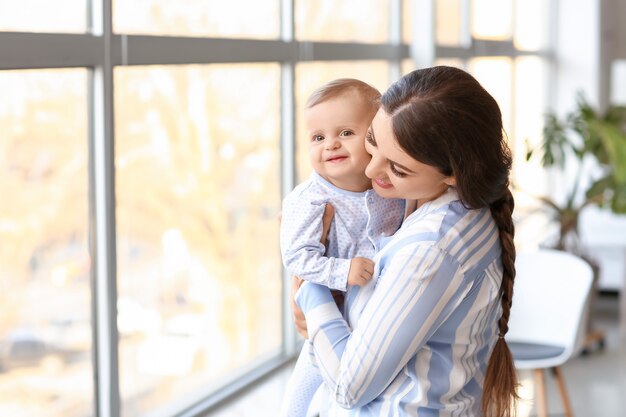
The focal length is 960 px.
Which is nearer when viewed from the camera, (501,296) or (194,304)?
(501,296)

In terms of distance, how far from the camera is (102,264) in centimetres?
271

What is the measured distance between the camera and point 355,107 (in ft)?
5.72

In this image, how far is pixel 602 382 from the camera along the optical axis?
16.5 feet

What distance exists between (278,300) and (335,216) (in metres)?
2.42

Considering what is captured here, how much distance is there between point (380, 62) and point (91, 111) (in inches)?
103

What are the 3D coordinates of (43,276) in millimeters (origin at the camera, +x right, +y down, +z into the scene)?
(-708, 179, 2516)

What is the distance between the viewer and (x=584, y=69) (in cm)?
885

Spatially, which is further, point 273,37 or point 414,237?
point 273,37

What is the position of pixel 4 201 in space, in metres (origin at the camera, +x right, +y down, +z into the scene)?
(-0.76, -0.02, 2.35)

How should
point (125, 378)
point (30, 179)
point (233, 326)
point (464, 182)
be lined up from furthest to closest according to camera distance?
1. point (233, 326)
2. point (125, 378)
3. point (30, 179)
4. point (464, 182)

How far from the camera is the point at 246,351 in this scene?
3906mm

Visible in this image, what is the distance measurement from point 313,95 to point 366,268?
1.25 feet

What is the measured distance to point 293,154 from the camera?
4.11 metres

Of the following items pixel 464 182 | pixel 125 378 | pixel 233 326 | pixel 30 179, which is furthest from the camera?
pixel 233 326

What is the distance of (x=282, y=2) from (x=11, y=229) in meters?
1.88

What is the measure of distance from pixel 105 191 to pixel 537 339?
2.06 metres

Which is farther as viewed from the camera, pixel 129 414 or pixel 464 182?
pixel 129 414

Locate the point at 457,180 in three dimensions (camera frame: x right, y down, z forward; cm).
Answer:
(22, -4, 146)

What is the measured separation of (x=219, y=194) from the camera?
3.59 meters

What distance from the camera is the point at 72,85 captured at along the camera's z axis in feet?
8.44

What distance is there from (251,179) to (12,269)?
5.12ft

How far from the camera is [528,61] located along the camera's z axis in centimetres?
838
